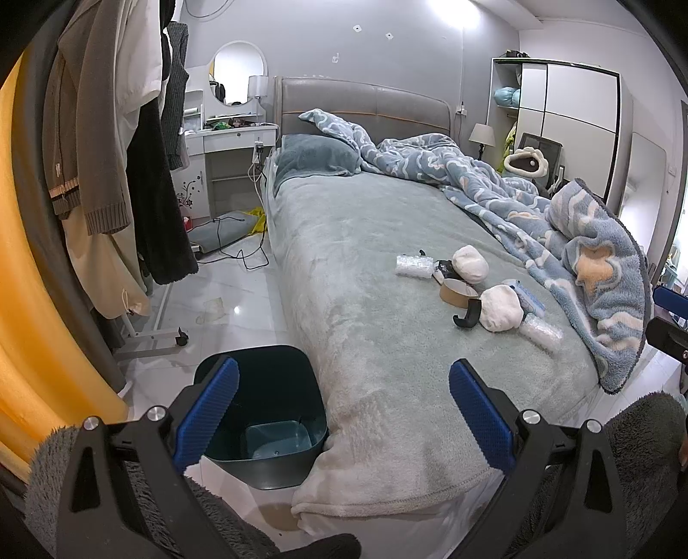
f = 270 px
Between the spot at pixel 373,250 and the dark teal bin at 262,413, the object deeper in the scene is the dark teal bin at 262,413.
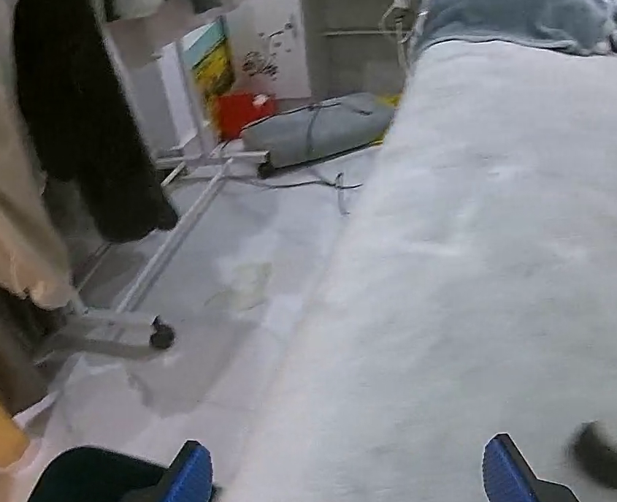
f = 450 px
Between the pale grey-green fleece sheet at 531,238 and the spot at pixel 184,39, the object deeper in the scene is the spot at pixel 184,39.
